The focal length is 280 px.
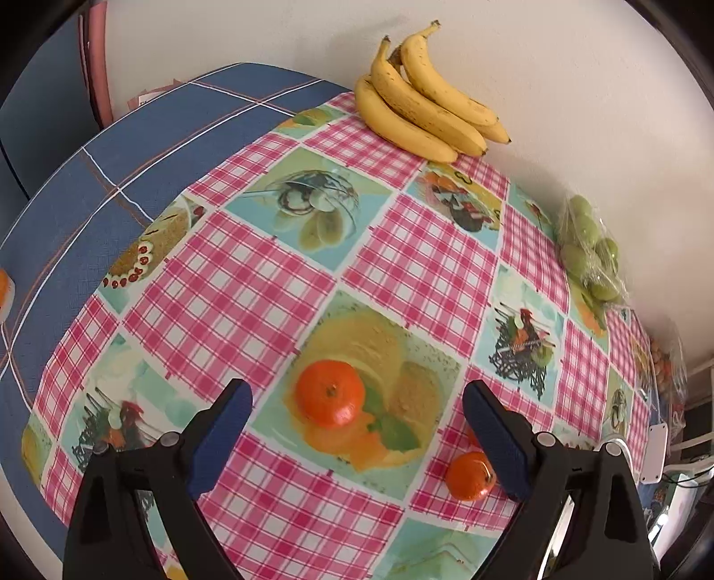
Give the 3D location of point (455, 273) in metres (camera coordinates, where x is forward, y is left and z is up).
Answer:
(0.239, -0.092, 0.031)

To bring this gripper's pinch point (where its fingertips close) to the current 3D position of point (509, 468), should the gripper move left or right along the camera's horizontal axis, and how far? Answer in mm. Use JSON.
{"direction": "right", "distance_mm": 50}

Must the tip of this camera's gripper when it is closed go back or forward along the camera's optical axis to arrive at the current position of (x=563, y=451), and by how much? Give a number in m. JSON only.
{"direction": "back", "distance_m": 0.073}

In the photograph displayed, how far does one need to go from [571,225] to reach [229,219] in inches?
16.07

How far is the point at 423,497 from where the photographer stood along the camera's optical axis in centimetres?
15.7

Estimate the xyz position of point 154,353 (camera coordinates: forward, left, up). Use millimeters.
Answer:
(150, 139, -32)

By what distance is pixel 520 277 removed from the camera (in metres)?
0.262

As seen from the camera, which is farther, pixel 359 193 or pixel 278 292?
pixel 359 193

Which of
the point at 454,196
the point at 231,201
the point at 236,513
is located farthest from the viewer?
the point at 454,196

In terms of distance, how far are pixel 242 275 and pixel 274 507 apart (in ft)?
0.535

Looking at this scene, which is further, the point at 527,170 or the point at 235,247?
the point at 527,170

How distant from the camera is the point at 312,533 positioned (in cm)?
13.0

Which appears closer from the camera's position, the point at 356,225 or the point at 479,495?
the point at 479,495

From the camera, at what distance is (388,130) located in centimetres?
28.8

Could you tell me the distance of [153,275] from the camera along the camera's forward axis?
0.171m

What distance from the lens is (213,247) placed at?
0.192m

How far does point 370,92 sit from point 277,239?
0.816 ft

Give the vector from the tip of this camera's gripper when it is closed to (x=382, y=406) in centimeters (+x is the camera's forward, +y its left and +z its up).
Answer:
(4.7, -1.9, -3.3)

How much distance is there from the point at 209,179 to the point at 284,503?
0.277 m

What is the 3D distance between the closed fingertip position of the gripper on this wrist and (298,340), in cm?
6.6

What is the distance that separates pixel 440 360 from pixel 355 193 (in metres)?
0.170

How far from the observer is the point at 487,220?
0.933 ft

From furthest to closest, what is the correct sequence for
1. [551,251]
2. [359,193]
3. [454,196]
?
[551,251] > [454,196] > [359,193]

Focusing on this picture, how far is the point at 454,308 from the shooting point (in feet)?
0.733

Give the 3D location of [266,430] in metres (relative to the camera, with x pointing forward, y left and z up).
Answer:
(0.153, 0.056, -0.078)

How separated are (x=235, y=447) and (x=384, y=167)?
29.6 centimetres

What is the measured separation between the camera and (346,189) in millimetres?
246
